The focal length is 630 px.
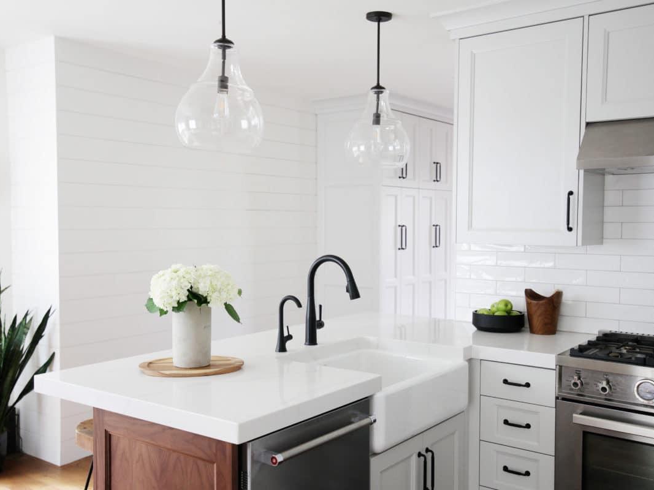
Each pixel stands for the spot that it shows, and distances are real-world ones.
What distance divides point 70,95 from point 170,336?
67.8 inches

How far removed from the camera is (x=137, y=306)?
13.6 feet

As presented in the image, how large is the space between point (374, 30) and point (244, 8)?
0.78m

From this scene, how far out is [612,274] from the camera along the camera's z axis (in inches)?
120

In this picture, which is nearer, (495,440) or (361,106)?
(495,440)

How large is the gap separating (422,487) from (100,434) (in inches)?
44.6

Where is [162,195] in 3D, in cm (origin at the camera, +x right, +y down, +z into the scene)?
(-113, -34, 431)

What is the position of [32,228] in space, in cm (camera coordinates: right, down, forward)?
(-184, -11, 390)

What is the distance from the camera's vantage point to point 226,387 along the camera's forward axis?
1868 millimetres

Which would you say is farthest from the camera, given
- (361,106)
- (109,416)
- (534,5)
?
(361,106)

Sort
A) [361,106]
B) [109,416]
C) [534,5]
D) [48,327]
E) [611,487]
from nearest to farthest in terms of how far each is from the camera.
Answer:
[109,416]
[611,487]
[534,5]
[48,327]
[361,106]

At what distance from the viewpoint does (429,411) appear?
224 cm

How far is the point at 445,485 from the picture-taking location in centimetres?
243

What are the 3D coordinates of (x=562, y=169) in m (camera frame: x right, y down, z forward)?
(1.09, -0.35, 2.91)

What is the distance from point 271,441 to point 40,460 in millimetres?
2979

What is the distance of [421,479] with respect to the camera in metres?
2.26

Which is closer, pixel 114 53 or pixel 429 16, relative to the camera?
pixel 429 16

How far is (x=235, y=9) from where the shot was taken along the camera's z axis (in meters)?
3.19

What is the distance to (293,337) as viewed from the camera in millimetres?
2785

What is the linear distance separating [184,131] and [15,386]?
2.88m

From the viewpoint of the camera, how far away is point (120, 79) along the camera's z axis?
404 cm

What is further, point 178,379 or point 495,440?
point 495,440

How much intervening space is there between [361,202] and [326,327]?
98.1 inches
